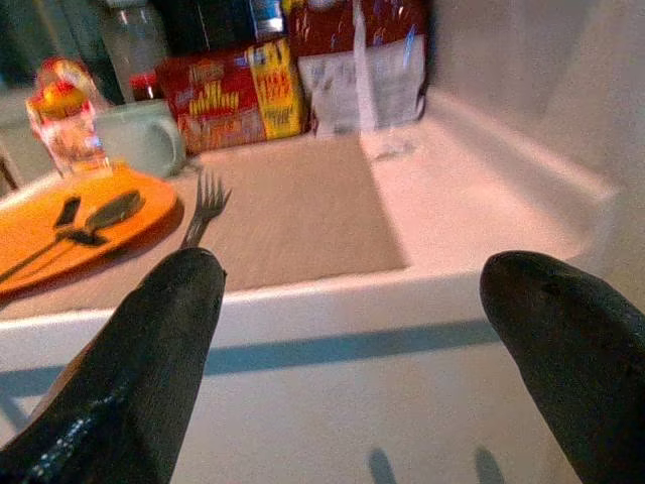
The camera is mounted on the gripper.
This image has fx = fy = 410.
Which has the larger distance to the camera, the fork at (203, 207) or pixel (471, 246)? The fork at (203, 207).
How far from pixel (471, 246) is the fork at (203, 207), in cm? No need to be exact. 22 centimetres.
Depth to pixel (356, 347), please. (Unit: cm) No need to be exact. 25 centimetres.
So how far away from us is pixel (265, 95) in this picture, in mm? 516 millimetres.
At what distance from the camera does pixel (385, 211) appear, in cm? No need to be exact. 29 centimetres.
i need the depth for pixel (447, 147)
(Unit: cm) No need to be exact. 40 centimetres.
